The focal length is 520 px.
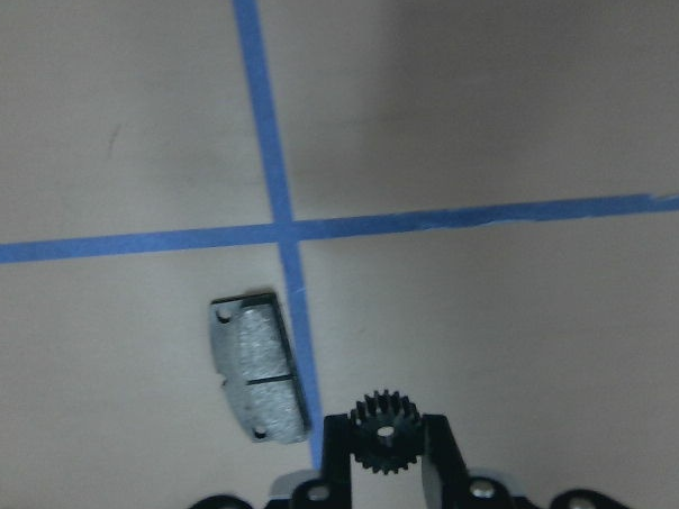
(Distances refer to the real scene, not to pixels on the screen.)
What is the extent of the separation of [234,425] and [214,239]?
11.1cm

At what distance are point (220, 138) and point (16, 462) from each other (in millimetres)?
227

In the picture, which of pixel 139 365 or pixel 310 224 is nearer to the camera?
pixel 310 224

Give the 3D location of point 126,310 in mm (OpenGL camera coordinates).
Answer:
(-109, -29, -267)

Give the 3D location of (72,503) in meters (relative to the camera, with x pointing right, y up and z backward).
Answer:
(-0.161, -0.150, -0.313)

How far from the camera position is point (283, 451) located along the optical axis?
0.301m

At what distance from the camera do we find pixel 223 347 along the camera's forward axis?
0.272 meters

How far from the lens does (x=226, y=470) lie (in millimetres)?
305

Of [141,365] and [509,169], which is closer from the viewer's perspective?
[509,169]

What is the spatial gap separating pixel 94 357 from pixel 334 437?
18.7 cm

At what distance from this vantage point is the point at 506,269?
0.263 metres

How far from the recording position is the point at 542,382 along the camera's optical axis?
0.288m

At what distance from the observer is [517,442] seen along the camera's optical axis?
0.992 ft

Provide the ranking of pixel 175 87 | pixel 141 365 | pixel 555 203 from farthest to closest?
pixel 141 365, pixel 555 203, pixel 175 87

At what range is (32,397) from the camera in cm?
28.5

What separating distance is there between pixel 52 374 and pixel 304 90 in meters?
0.201

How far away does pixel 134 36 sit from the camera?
22.2cm

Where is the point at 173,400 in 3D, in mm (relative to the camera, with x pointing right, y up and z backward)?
(-91, -81, -287)

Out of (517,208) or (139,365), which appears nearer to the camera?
(517,208)

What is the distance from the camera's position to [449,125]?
0.237 m

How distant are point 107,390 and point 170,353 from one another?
4.3 cm

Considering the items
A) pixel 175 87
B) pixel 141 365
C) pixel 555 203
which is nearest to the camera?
pixel 175 87

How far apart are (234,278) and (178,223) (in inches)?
1.50
